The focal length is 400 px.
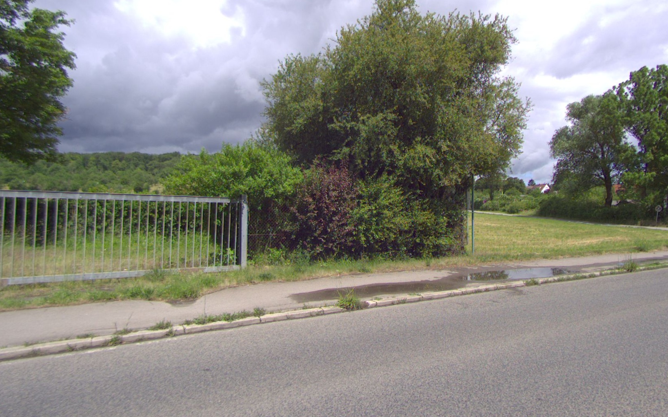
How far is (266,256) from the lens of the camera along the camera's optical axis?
1059 centimetres

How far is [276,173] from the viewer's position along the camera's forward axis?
10146 mm

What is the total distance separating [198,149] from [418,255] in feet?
22.4

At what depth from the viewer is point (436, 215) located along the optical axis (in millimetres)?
12027

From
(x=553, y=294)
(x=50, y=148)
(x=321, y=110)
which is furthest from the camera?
(x=50, y=148)

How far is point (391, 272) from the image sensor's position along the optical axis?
30.4 ft

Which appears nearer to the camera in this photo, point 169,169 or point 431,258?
point 169,169

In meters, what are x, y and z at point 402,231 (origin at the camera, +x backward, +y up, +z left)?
(-11.64, -0.63, -1.97)

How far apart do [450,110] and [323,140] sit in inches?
151

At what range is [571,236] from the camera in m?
22.8

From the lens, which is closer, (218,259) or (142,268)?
(142,268)

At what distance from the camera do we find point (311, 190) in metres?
10.3

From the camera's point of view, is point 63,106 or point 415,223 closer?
point 415,223

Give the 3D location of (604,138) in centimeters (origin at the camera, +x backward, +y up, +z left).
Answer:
(-4485, 754, -3030)

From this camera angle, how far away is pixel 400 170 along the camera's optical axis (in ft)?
37.0

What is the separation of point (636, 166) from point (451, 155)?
43.9m

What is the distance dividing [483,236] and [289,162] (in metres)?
14.3

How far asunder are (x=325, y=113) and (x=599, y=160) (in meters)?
44.3

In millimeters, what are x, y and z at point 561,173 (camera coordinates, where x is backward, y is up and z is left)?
(-51867, 4419, -29448)

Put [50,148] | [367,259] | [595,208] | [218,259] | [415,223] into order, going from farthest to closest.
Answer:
[595,208] → [50,148] → [415,223] → [367,259] → [218,259]

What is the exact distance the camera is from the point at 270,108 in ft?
43.3

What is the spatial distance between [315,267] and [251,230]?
240 cm

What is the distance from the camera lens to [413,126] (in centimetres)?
1137
